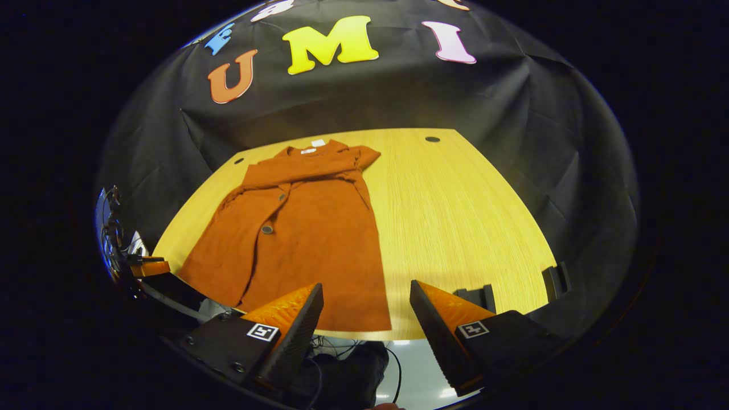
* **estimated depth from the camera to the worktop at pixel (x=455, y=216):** 31.0 centimetres
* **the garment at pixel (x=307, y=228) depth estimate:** 31.8 centimetres
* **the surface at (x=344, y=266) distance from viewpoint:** 25.6 centimetres
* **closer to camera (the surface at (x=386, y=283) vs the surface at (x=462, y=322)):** the surface at (x=462, y=322)
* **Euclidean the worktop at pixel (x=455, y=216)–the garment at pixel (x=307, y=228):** 27.2 centimetres
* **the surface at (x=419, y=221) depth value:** 31.4 centimetres
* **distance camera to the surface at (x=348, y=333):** 17.8 centimetres
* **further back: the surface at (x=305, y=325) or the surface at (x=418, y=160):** the surface at (x=418, y=160)
